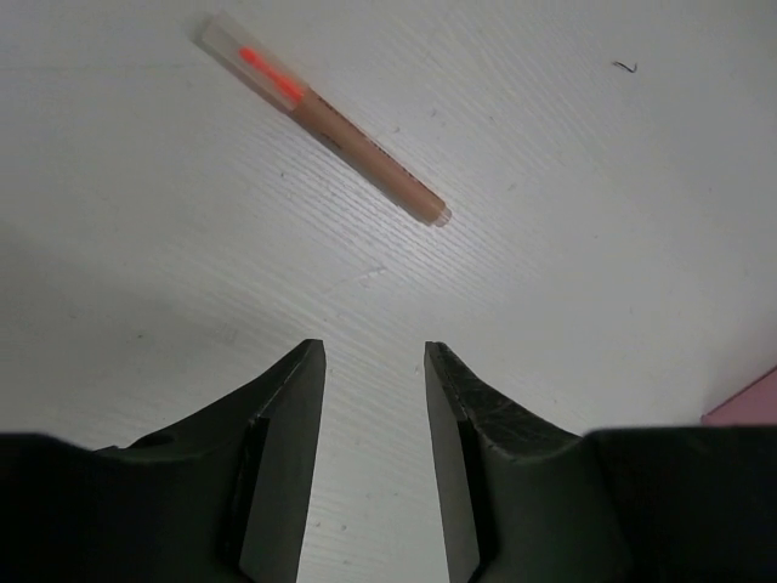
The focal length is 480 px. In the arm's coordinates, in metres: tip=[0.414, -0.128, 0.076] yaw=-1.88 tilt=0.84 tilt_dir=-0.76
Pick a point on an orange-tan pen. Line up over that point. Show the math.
Orange-tan pen: at (225, 37)
Where the gripper would land: (316, 317)
Error right in the picture ≈ -0.032 m
Error up in the picture ≈ 0.106 m
Picture right, in the arm's axes = (cos(yaw), sin(yaw)) = (cos(-1.88), sin(-1.88)) = (-0.304, -0.953)
Picture up, in the arm's axes = (-sin(yaw), cos(yaw)) = (0.953, -0.304)
Move = error right × picture right + error up × picture up = -0.032 × (-0.304, -0.953) + 0.106 × (0.953, -0.304) = (0.111, -0.002) m
New position = tip + move = (0.414, -0.128) + (0.111, -0.002) = (0.525, -0.130) m
Distance to move = √(0.111² + (-0.002)²) = 0.111 m
Lined up before moving (within 0.02 m)? 0.111 ≥ 0.02, so no
